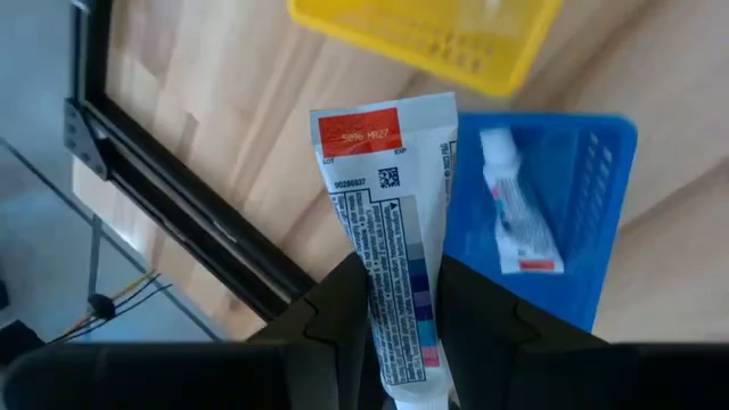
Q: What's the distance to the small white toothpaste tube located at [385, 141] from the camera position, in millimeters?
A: 87 millimeters
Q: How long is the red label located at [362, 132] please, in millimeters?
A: 18 millimeters
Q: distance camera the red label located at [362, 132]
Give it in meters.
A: 0.087 meters
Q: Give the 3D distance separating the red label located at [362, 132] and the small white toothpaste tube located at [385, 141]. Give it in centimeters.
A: 0.6 centimeters
